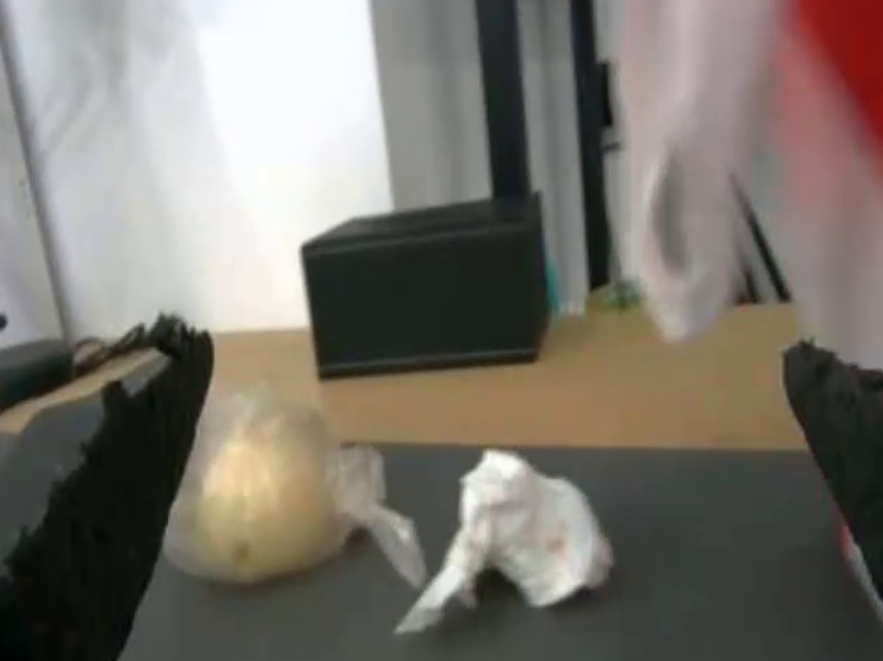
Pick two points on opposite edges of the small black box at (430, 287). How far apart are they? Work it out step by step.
Actual size ~ 20.8 cm
Edge pixels: (309, 300), (546, 276)
Apparent size = sqrt((546 - 309)**2 + (300 - 276)**2) = 238 px
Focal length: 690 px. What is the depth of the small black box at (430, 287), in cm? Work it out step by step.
Depth = focal length * actual size / apparent size = 690 * 20.8 / 238 = 60.3 cm
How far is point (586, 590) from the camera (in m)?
0.308
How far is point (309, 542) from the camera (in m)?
0.353
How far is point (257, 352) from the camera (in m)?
0.768
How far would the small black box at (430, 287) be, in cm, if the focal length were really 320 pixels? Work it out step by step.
Depth = focal length * actual size / apparent size = 320 * 20.8 / 238 = 28.0 cm
